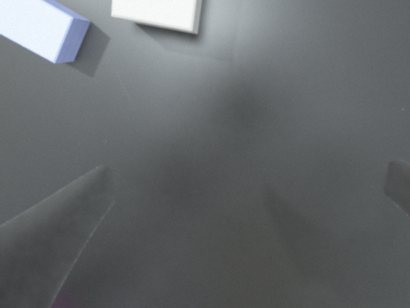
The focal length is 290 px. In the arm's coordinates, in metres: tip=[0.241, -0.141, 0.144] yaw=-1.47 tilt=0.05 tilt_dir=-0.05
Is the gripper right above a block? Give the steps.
Block: at (39, 22)
Going straight down, the gripper lands at: (233, 106)
Gap right in the picture ≈ -0.125 m
Gap up in the picture ≈ 0.063 m
Picture right, in the arm's axes = (cos(yaw), sin(yaw)) = (cos(-1.47), sin(-1.47)) = (0.101, -0.995)
Picture up, in the arm's axes = (-sin(yaw), cos(yaw)) = (0.995, 0.101)
Move = gap right · picture right + gap up · picture up = -0.125 · (0.101, -0.995) + 0.063 · (0.995, 0.101) = (0.050, 0.131) m
New position = tip + move = (0.241, -0.141) + (0.050, 0.131) = (0.291, -0.010) m
Length of the move = √(0.050² + 0.131²) = 0.140 m
Lined up (within 0.02 m)? 0.140 ≥ 0.02, so no
